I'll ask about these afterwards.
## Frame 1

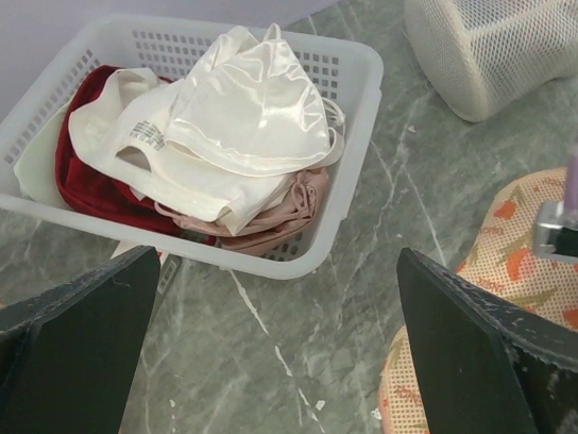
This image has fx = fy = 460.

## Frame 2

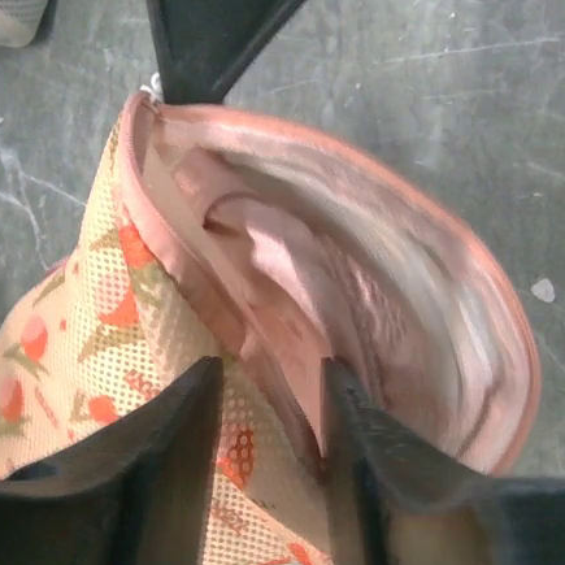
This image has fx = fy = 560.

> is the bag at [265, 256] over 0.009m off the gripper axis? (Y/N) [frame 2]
Y
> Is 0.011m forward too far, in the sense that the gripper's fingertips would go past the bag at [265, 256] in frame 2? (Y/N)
N
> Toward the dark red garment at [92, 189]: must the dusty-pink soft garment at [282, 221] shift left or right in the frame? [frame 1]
left
